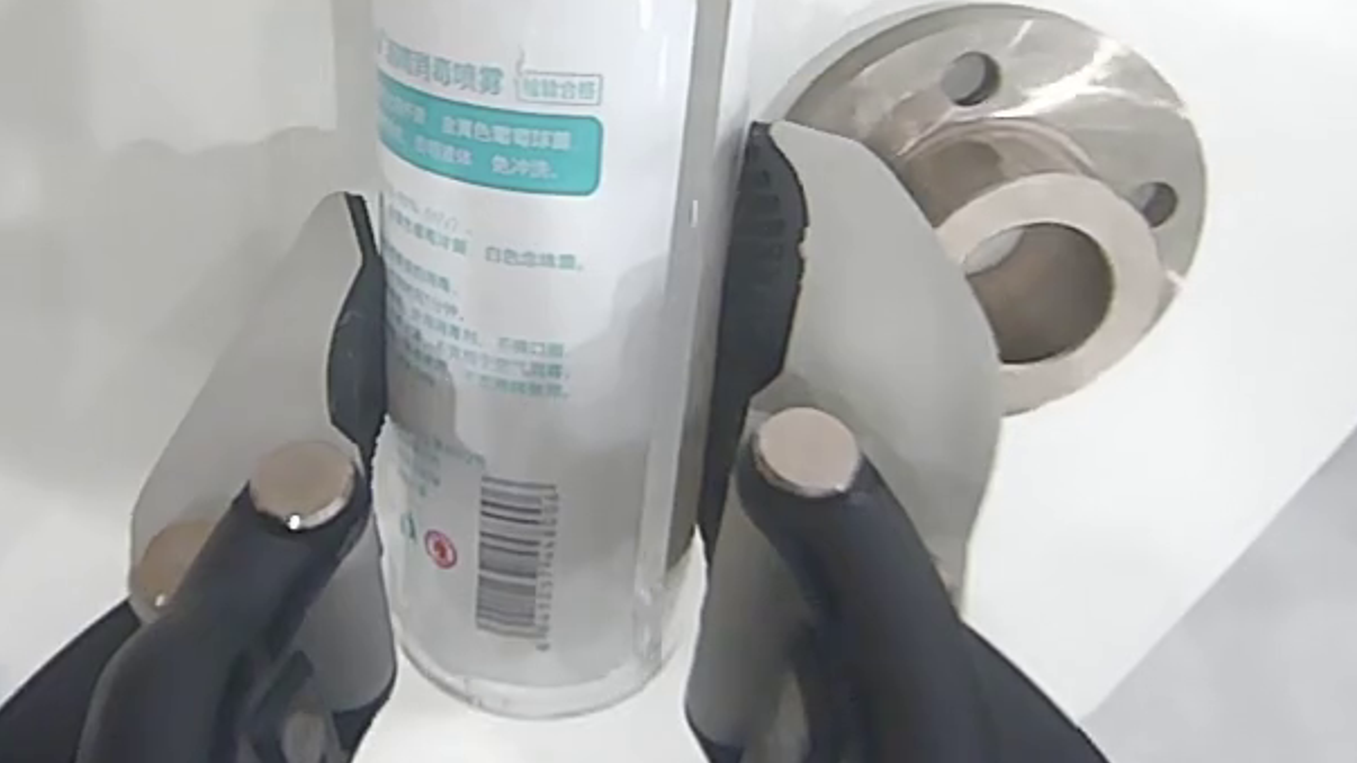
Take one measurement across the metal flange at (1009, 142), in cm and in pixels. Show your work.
True span ~ 4.5 cm
Edges: (915, 15), (1147, 327)
Span in pixels = sqrt((1147 - 915)**2 + (327 - 15)**2) = 389 px
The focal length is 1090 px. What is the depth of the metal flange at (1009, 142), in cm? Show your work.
Depth = focal length * true span / span in pixels = 1090 * 4.5 / 389 = 12.6 cm
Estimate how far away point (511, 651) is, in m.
0.118
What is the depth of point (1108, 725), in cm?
100.8
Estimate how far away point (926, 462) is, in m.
0.091
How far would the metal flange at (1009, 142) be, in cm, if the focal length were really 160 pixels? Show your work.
Depth = focal length * true span / span in pixels = 160 * 4.5 / 389 = 1.9 cm
